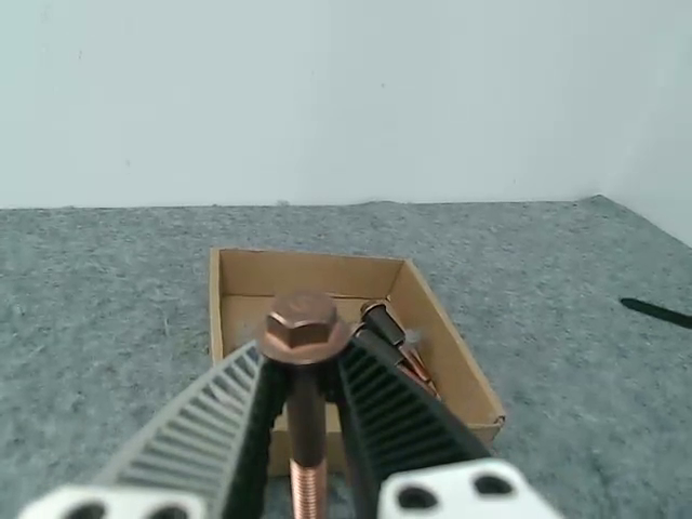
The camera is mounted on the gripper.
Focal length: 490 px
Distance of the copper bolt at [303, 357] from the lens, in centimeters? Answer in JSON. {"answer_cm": 11.0}
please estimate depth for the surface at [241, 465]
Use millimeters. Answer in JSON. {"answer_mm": 81}
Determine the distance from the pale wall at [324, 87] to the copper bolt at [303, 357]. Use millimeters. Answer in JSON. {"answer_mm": 475}
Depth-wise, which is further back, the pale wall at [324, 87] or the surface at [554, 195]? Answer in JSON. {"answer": "surface at [554, 195]"}
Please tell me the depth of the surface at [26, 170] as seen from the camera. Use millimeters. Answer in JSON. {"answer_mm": 474}
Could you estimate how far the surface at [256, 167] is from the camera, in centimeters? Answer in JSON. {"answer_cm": 56.0}
